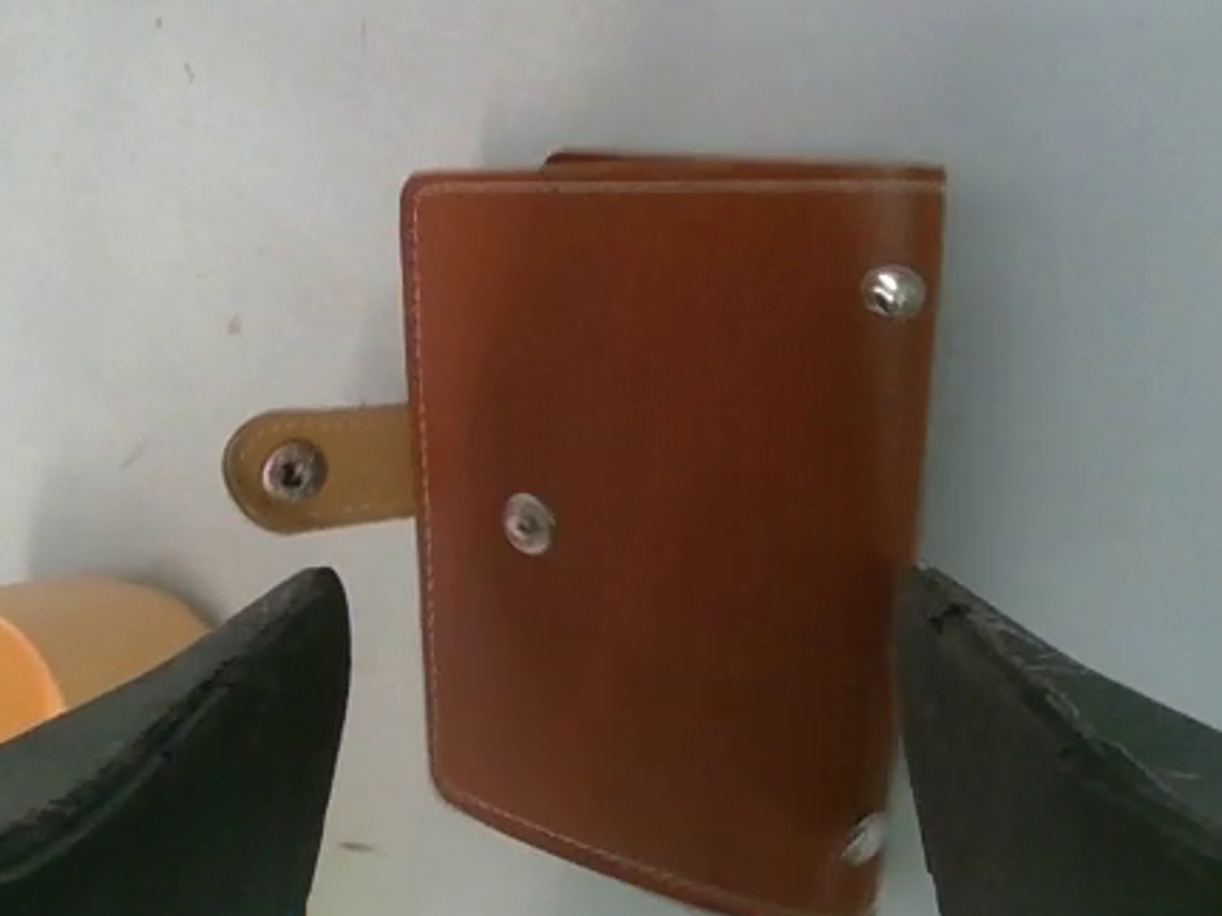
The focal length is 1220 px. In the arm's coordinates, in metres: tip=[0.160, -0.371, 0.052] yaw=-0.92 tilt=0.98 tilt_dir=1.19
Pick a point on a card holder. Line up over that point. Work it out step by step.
Card holder: pixel (673, 534)
Spot straight below the gripper: (701, 575)
Offset right in the picture ≈ -0.004 m
Offset up in the picture ≈ 0.006 m
Picture right, in the arm's axes = (cos(yaw), sin(yaw)) = (cos(-0.92), sin(-0.92)) = (0.606, -0.796)
Picture up, in the arm's axes = (-sin(yaw), cos(yaw)) = (0.796, 0.606)
Move = offset right × picture right + offset up × picture up = -0.004 × (0.606, -0.796) + 0.006 × (0.796, 0.606) = (0.002, 0.007) m
New position = tip + move = (0.160, -0.371) + (0.002, 0.007) = (0.162, -0.364) m
Length of the move = √(0.002² + 0.007²) = 0.007 m
Lined up before moving (within 0.02 m)? 0.007 < 0.02, so yes
